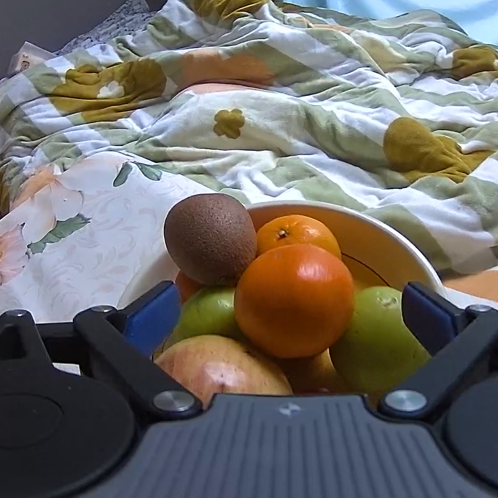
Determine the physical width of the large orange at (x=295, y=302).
Roughly 5.5 cm.
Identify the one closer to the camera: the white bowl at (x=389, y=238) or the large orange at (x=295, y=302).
The large orange.
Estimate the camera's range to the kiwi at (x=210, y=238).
Roughly 20.6 cm.
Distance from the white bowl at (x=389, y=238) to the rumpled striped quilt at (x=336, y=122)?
Roughly 45.6 cm.
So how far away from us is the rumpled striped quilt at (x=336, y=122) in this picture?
Roughly 67.1 cm.
